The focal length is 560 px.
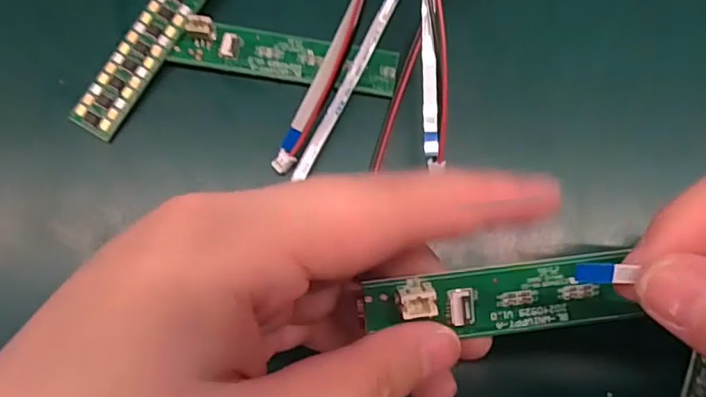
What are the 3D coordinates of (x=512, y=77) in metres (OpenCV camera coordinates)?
(0.061, -0.046, 0.213)

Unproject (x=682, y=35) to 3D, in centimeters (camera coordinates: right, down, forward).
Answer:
(12.7, -6.3, 21.4)

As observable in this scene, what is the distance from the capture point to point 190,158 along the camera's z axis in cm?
19.9

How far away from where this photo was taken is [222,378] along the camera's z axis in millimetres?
99

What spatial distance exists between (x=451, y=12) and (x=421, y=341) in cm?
14.0

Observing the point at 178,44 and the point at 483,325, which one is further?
the point at 178,44

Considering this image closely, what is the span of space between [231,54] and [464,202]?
12.0cm

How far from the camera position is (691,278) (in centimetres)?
10.7

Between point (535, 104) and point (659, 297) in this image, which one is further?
point (535, 104)

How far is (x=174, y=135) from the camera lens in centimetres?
20.0

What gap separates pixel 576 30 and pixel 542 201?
12.0 cm

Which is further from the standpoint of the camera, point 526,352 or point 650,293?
point 526,352

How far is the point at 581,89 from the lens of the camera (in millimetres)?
209

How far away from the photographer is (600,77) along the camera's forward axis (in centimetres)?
21.0

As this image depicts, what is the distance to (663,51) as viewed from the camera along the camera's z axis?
8.38 inches

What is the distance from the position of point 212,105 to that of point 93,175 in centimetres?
4.7

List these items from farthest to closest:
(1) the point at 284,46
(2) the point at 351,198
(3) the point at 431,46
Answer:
(1) the point at 284,46
(3) the point at 431,46
(2) the point at 351,198

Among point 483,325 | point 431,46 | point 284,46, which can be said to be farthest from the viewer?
point 284,46

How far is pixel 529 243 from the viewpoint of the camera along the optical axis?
0.623ft

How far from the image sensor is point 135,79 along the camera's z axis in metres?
0.196

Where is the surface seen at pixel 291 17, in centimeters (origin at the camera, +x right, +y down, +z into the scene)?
(-2.4, -7.0, 21.7)

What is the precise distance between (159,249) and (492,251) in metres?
0.125

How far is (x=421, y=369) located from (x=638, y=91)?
0.147 m
